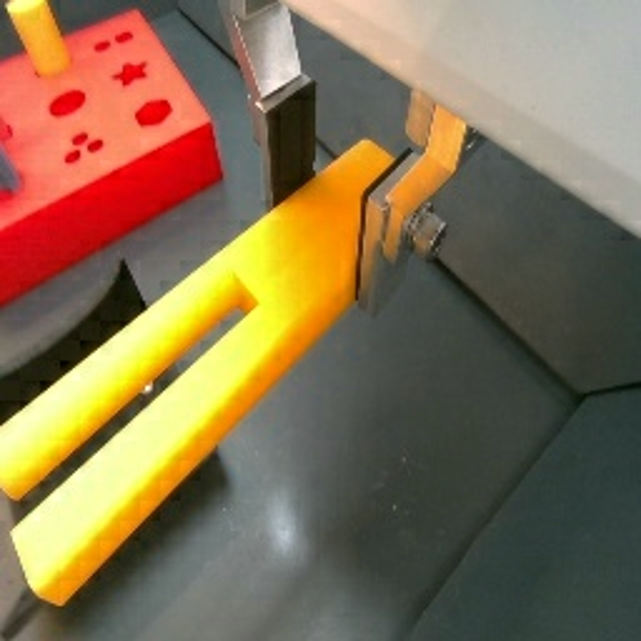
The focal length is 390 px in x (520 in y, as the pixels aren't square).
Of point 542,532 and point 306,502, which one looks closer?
point 542,532

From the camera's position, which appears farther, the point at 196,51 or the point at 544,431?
the point at 196,51

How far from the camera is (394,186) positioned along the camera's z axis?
0.12 meters

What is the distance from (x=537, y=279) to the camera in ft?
0.89

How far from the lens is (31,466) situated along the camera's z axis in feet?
0.36

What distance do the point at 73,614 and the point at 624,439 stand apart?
322mm

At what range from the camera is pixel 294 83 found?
0.14 meters

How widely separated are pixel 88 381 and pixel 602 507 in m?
0.23

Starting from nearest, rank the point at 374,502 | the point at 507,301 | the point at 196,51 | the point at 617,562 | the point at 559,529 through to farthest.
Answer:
the point at 617,562
the point at 559,529
the point at 374,502
the point at 507,301
the point at 196,51

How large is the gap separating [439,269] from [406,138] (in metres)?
0.09

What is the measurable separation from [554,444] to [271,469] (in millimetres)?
178

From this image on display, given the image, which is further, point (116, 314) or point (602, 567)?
point (116, 314)

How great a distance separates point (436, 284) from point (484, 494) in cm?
12.8

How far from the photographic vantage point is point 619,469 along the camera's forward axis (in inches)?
8.05

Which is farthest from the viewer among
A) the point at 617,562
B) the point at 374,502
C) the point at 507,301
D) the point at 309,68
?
the point at 309,68

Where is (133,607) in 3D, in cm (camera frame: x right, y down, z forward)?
(-10.3, 12.4, 22.3)

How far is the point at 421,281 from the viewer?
31.8 cm

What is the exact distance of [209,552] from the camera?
0.768 ft

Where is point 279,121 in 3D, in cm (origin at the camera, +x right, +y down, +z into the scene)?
(-1.2, -5.3, 13.9)

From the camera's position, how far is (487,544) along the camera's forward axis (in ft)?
0.70

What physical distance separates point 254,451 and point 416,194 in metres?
0.19

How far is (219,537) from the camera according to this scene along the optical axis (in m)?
0.24

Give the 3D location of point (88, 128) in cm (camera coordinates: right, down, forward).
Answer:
(-20.8, -13.3, 35.9)
